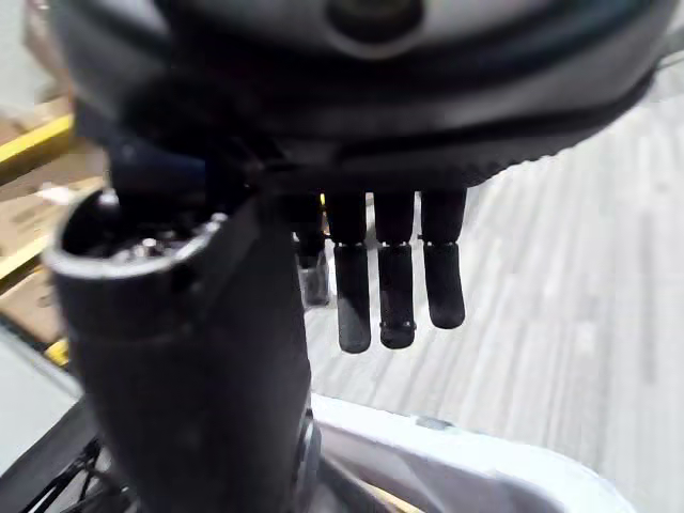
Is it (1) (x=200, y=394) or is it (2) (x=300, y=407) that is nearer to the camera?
(1) (x=200, y=394)

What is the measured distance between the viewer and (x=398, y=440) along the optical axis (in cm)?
23.3

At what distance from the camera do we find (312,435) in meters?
0.12

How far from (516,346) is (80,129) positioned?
3.228ft

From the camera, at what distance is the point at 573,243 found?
1017 mm

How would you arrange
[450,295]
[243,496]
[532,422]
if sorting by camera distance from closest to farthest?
[243,496], [450,295], [532,422]

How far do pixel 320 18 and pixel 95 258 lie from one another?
0.05m

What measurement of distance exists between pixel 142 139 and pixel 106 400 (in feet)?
0.14

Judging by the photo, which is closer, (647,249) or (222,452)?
(222,452)

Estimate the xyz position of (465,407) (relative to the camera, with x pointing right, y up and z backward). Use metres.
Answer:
(0.296, -0.369, -0.832)

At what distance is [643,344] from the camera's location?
69.8 cm

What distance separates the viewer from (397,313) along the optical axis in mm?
128

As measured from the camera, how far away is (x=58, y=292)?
4.6 centimetres

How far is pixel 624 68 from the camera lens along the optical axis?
4.9 cm

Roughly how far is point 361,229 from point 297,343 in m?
0.05

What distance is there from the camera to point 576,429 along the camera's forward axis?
660 mm

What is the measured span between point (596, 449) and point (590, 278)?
456mm

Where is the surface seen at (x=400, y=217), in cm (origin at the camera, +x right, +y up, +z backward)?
(1.7, 1.6, -11.0)

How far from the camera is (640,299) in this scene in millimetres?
769

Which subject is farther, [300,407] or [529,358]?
[529,358]

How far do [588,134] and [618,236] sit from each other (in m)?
1.14

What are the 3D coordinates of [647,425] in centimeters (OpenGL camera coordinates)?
(55.2, -30.1, -59.6)

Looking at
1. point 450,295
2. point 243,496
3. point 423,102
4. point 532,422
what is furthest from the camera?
point 532,422
